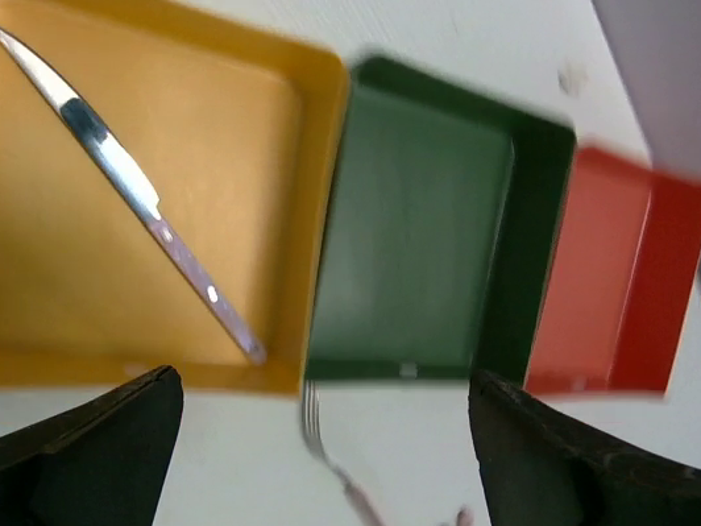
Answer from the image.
From the wrist camera, does the handle at column 356, row 495 show up left or right of the gripper? Right.
What direction, left or right, puts the gripper in line with the yellow tray at column 59, row 293? Left.
Say how far the tool tip is from the dark green tray at column 449, row 190. Answer in mm. 291 mm.
